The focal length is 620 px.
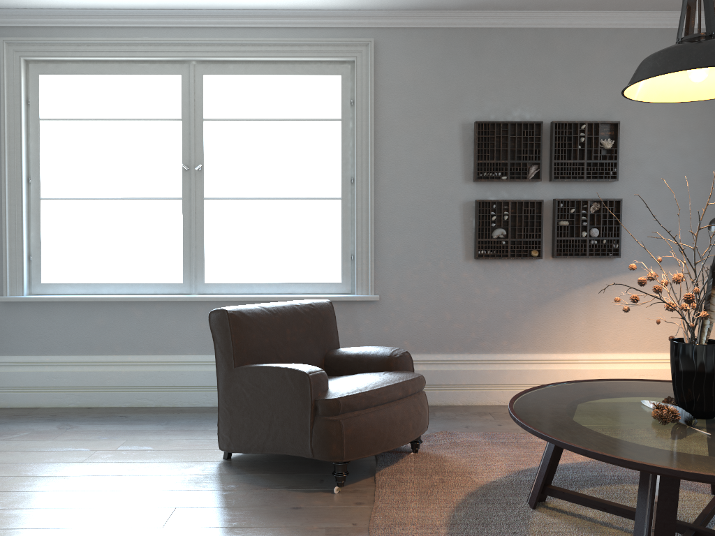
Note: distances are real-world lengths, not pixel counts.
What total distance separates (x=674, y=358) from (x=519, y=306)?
217cm

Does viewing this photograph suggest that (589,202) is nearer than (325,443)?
No

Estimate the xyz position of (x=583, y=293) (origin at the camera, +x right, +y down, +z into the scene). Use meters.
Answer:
(1.60, 0.21, 4.39)

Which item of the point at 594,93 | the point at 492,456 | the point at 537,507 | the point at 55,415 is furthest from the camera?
the point at 594,93

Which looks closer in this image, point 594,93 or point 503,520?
point 503,520

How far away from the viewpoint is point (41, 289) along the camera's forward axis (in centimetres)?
437

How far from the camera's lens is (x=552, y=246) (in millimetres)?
4357

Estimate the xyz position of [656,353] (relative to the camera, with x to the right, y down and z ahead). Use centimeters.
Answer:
(212, 64, 439)

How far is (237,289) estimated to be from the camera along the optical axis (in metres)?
4.39

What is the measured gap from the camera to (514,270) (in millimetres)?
4378

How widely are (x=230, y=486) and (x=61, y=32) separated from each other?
3.35 meters

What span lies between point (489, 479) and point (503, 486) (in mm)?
106

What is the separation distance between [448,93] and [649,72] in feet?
7.67

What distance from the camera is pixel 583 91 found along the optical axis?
4359mm

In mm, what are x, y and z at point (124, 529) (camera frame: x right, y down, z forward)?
(-907, 1034, 2412)

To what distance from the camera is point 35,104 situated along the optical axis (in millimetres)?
4347

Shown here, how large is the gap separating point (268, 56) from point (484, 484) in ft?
10.2

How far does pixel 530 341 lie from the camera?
14.4 feet

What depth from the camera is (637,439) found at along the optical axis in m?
1.95

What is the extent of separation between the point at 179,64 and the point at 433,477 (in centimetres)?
323

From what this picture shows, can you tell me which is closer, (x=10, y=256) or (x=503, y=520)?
(x=503, y=520)

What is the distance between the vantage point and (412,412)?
3033 millimetres

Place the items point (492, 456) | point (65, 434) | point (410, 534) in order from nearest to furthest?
point (410, 534) < point (492, 456) < point (65, 434)
